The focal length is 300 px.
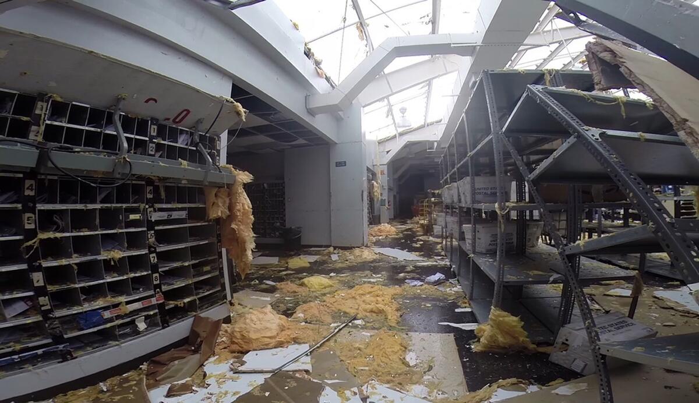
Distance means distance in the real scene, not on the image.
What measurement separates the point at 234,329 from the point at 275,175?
590 centimetres

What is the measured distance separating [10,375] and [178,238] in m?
1.25

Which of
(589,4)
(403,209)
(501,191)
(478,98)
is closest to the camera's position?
(589,4)

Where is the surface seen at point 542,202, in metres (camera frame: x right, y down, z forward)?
(1.21, 0.01, 1.90)

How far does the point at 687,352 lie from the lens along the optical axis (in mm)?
1108

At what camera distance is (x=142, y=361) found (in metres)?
2.18

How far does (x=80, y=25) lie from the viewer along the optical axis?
2006 millimetres

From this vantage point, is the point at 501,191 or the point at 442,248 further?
the point at 442,248

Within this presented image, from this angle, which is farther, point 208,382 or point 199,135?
point 199,135

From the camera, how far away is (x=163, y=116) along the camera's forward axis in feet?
7.93

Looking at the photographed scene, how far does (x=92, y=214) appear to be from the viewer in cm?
208

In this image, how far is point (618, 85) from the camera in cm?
157

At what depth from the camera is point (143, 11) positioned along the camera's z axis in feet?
7.47

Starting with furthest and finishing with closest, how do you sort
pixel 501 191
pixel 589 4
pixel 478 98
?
pixel 478 98
pixel 501 191
pixel 589 4

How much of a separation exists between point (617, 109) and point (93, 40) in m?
3.38

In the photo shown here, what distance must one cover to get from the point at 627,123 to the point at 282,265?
505 cm

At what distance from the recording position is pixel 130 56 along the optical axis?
2.27m

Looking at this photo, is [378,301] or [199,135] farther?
[378,301]

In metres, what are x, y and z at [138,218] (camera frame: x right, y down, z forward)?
(-1.58, 0.13, 2.28)

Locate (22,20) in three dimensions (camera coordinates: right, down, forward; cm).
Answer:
(-187, -103, 173)

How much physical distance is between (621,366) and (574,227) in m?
0.86

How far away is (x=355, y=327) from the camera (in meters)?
2.83

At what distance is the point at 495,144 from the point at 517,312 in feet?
5.45
